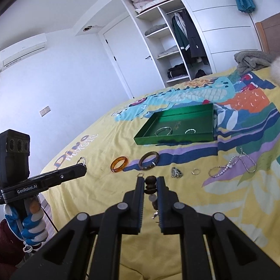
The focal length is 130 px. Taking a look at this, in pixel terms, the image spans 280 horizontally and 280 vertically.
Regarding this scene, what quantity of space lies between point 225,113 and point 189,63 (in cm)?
144.3

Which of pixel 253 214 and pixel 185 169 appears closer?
pixel 253 214

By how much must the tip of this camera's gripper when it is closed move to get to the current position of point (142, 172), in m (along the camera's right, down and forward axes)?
(-0.004, 0.058, 0.269)

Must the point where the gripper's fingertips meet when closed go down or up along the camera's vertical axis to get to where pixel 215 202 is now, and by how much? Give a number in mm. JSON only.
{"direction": "down", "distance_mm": 80}

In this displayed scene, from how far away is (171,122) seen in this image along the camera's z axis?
1.856 feet

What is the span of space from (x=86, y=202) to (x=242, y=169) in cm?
46.0

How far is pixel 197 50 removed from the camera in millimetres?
1220

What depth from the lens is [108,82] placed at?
8.082 ft

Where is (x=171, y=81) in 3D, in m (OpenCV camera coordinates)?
(0.462, -0.884, 1.795)

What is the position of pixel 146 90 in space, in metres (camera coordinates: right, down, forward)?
(0.114, -1.012, 2.588)

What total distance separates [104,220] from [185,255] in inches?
1.82

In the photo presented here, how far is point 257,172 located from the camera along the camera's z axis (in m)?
0.189

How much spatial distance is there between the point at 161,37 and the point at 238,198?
2.361m

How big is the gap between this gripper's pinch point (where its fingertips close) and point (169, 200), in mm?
46

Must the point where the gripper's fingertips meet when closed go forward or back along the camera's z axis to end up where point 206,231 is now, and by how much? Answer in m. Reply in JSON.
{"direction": "back", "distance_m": 0.072}

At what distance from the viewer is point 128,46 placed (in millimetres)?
2107

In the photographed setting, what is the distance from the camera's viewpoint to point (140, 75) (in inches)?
95.53

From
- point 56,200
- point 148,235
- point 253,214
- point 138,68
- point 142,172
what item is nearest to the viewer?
point 253,214

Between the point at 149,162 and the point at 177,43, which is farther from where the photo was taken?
the point at 177,43

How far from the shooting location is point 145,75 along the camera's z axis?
2.371m

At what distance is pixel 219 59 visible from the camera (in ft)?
3.697

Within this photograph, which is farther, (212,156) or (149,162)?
(149,162)

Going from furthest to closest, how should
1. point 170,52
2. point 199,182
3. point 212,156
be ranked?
point 170,52
point 212,156
point 199,182

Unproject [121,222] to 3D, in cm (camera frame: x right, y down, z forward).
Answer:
(-1.2, 4.8, 6.6)

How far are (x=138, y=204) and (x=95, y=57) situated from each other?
111.87 inches

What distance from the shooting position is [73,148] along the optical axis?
0.924 meters

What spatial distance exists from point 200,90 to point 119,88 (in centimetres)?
225.3
